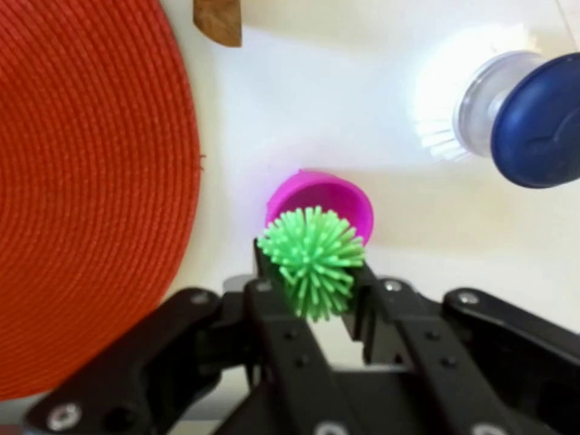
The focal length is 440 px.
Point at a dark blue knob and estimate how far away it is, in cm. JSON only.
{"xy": [550, 121], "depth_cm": 16.4}
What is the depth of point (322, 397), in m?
0.076
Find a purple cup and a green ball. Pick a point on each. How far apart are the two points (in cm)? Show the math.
Purple cup: at (342, 202), depth ≈ 25.1 cm
Green ball: at (315, 259), depth ≈ 14.2 cm
Gap in the image plane ≈ 4.4 cm
Depth gap = 25.1 - 14.2 = 10.9 cm
Straight-line distance = √(gap in the image plane² + depth gap²) = √(4.4² + 10.9²) = 11.8 cm
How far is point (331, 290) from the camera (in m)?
0.139
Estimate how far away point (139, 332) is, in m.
0.105
